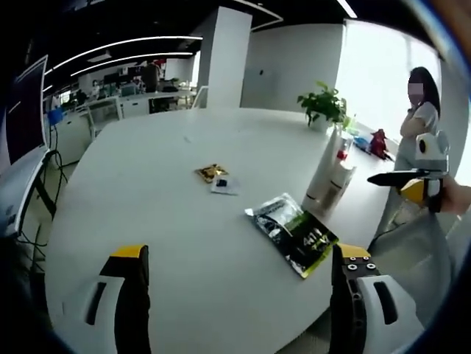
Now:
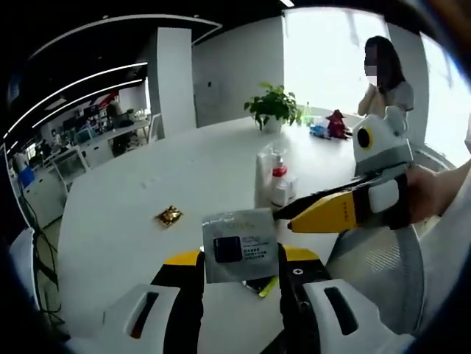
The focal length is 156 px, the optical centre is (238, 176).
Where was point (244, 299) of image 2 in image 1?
[286, 276]
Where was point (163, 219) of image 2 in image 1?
[205, 174]
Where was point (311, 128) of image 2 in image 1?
[355, 139]
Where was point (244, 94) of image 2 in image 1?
[293, 91]
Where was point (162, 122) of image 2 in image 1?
[206, 96]
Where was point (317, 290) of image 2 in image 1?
on the gripper
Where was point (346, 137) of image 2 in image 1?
[384, 158]
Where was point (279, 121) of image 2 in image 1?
[327, 122]
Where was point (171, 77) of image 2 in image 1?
[224, 56]
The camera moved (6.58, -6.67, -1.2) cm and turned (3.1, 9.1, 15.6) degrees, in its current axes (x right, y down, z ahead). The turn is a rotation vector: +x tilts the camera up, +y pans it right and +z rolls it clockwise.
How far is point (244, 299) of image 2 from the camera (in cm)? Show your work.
Match in image 1: (286, 276)
Lens distortion: too large to triangulate
Depth ≈ 19.9 cm
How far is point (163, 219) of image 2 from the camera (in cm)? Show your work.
Match in image 1: (205, 174)
Lens distortion: too large to triangulate
Depth ≈ 36.6 cm
